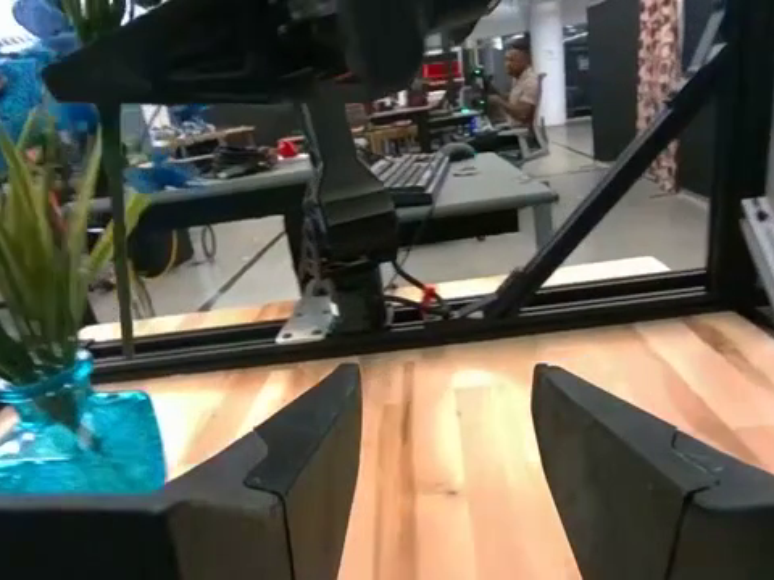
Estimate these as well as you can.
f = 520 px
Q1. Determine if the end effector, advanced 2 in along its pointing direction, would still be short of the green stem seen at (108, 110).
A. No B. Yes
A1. B

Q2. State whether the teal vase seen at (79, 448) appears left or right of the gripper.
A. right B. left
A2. B

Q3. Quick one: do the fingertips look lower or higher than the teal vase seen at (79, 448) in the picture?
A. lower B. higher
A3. B

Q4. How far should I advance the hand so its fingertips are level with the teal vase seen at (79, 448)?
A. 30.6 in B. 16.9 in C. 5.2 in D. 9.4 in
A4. C

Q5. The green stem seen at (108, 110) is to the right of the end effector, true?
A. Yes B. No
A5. B

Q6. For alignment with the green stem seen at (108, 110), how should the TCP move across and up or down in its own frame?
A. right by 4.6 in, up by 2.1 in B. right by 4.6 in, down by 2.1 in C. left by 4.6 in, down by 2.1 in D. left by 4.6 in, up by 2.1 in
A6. D

